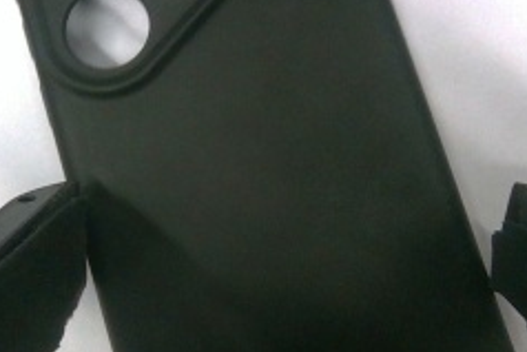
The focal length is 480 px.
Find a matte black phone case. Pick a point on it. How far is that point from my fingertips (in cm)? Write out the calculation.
Where the fingertips would meet: pixel (278, 208), depth ~ 11.2 cm
Matte black phone case: pixel (304, 324), depth ~ 8.6 cm
Ahead = object depth - fingertip depth = 8.6 - 11.2 = -2.6 cm
Right of the fingertips ~ 0.3 cm
Down from the fingertips ~ 1.9 cm
Total distance = sqrt(ahead**2 + right**2 + down**2) = sqrt((-2.6)**2 + 0.3**2 + 1.9**2) = 3.2 cm
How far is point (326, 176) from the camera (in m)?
0.085
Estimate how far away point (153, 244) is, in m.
0.087
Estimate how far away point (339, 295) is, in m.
0.086
